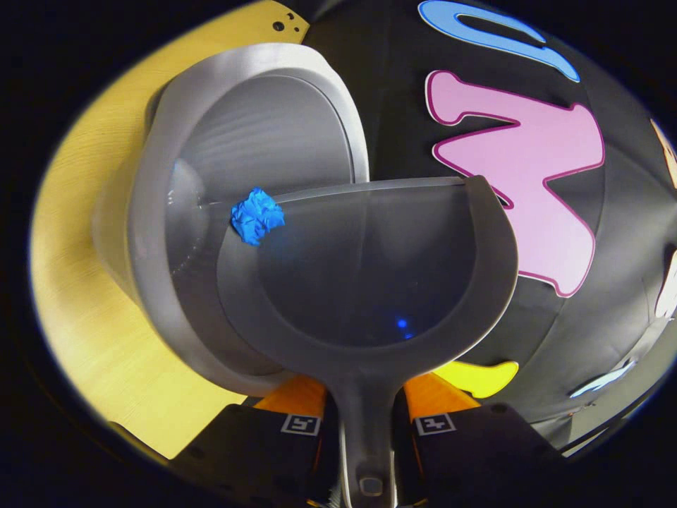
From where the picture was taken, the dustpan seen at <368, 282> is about 152 mm away.
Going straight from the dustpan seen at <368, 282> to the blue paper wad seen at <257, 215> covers 104 mm.
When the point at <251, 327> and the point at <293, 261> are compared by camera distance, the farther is the point at <293, 261>.
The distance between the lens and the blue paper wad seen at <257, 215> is 168 mm.
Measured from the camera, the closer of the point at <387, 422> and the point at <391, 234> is the point at <387, 422>.
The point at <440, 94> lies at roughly 191 mm from the camera.
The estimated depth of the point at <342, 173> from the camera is 182 mm.
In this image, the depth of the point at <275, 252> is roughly 170 mm.
